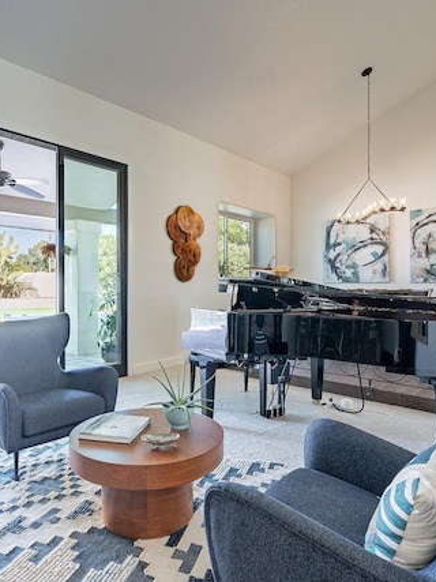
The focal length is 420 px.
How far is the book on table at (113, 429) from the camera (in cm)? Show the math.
Edge pixels: (80, 428), (141, 433)
True size ≈ 30.0 cm
Size in the image = √((141 - 80)² + (433 - 428)²) = 61 px
Distance = focal length × true size / size in the image = 420 × 30.0 / 61 = 206.6 cm
